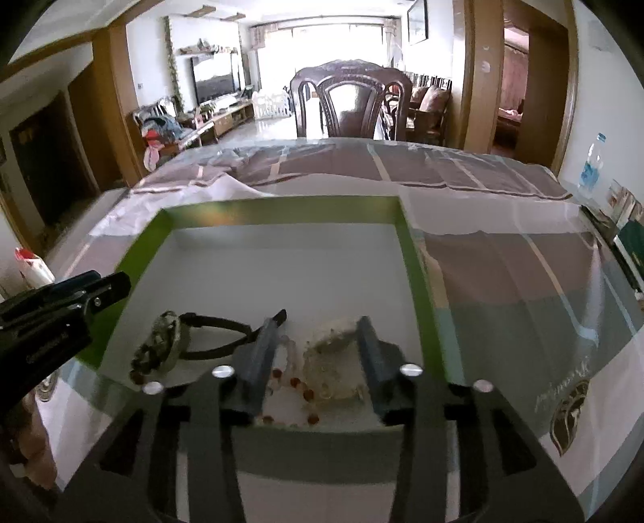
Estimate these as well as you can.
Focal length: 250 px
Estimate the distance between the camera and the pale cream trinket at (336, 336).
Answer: Estimated at 16.9 centimeters.
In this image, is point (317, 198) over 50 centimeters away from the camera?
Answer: no
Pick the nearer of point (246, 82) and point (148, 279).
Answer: point (148, 279)
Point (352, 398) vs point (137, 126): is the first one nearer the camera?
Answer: yes
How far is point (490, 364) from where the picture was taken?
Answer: Estimated at 17.2 centimeters.
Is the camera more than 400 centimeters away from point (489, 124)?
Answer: no
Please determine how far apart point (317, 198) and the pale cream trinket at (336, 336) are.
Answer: Around 13.9 centimeters, point to point.
